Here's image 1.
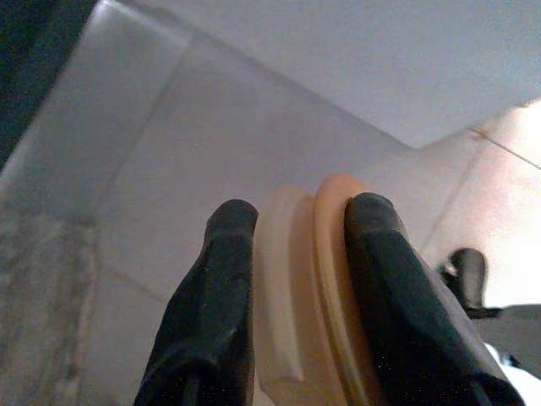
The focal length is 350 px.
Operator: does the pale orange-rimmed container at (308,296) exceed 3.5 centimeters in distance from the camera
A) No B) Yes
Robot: B)
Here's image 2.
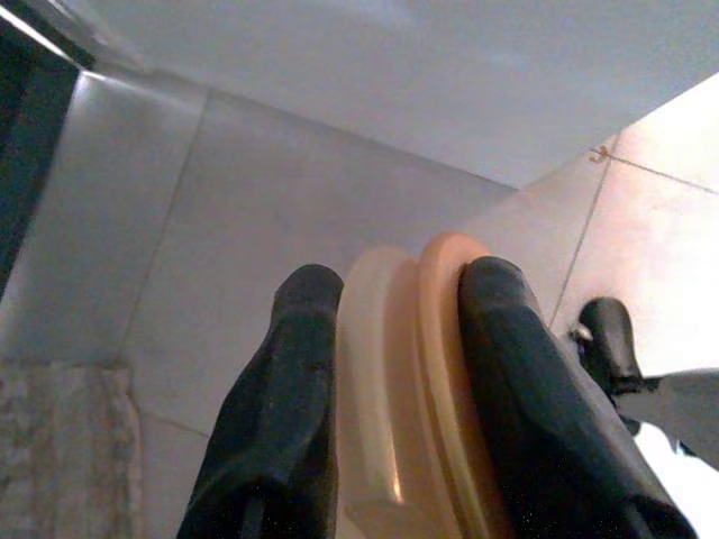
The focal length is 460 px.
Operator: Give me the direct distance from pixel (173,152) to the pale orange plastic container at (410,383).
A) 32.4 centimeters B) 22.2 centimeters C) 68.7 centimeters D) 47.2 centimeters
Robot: C)
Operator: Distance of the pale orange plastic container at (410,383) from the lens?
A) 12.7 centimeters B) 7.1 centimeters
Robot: B)
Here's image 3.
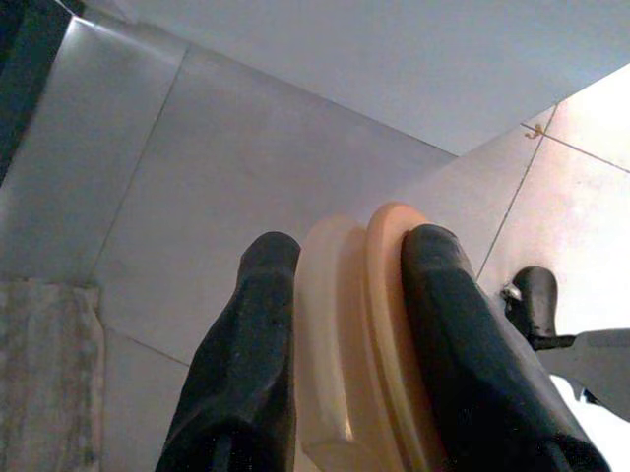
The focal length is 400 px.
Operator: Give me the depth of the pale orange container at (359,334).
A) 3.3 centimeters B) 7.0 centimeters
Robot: B)
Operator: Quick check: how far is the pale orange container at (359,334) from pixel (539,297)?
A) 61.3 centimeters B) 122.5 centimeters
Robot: A)
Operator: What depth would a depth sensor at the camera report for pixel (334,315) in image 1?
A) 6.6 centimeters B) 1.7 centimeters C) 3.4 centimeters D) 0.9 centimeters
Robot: A)
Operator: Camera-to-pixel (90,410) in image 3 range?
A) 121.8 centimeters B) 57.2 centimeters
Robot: B)
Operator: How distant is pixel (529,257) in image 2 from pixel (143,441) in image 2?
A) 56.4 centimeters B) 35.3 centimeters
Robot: A)
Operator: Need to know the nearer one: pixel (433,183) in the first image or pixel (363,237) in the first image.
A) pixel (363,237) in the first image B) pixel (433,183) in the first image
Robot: A)
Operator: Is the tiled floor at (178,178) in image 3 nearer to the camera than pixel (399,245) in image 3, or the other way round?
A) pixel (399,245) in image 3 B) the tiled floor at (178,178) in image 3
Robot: A)
